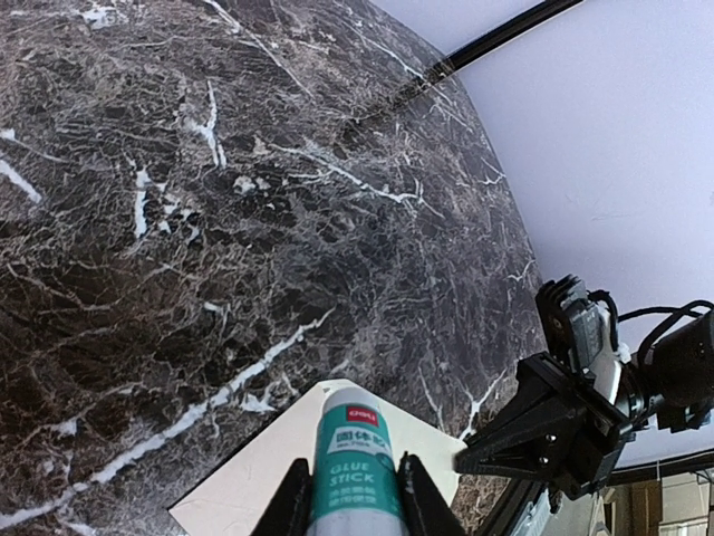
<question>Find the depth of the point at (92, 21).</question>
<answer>The point at (92, 21) sits about 17.1 centimeters away.</answer>
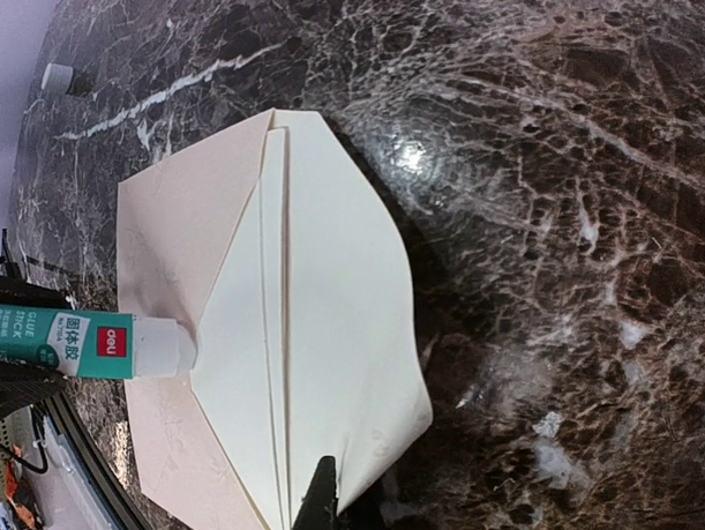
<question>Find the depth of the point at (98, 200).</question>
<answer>The point at (98, 200) sits about 18.6 centimeters away.</answer>
